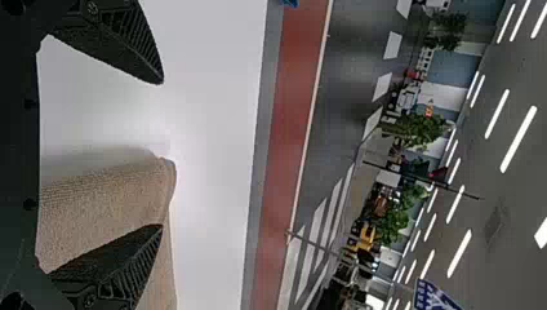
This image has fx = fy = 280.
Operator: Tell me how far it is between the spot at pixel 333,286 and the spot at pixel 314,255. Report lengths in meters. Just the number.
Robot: 3.98
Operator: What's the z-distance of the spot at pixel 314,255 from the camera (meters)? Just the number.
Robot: 5.82
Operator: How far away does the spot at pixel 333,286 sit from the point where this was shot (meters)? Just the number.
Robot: 8.98
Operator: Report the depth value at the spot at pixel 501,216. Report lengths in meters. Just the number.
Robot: 4.63
